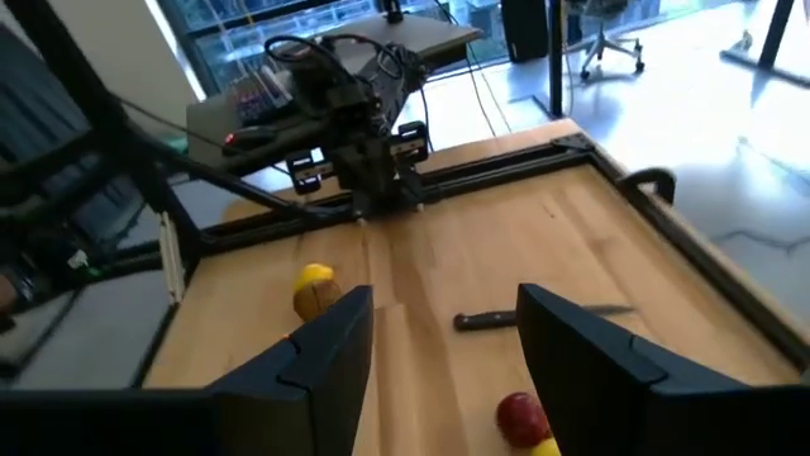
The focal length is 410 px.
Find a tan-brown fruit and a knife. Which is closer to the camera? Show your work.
Tan-brown fruit: at (319, 293), depth ≈ 55.4 cm
Knife: at (501, 318), depth ≈ 49.7 cm
Depths: 49.7 < 55.4
Closer: knife
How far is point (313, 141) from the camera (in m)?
0.969
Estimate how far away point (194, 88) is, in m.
3.321
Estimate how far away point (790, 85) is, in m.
2.441
